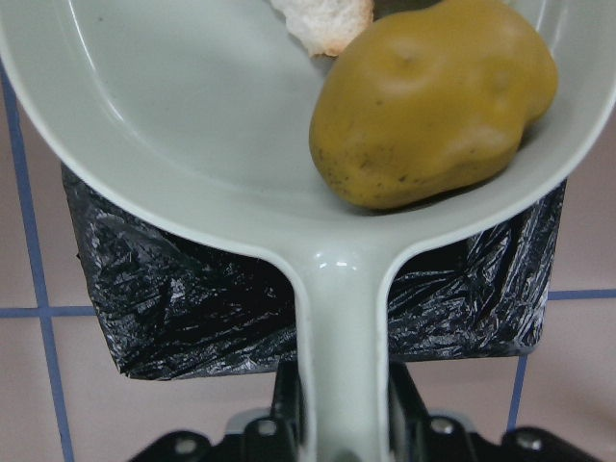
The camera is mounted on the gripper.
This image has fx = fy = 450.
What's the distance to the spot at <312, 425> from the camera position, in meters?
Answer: 0.135 meters
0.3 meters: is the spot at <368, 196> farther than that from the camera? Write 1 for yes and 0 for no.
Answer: 0
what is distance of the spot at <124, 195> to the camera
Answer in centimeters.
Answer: 14.3 centimeters
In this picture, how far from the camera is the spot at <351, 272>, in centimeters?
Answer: 14.3 centimeters
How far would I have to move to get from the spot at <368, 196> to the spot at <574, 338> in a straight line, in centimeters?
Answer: 42.8 centimeters
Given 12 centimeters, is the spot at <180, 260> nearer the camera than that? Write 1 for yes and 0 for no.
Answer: 0
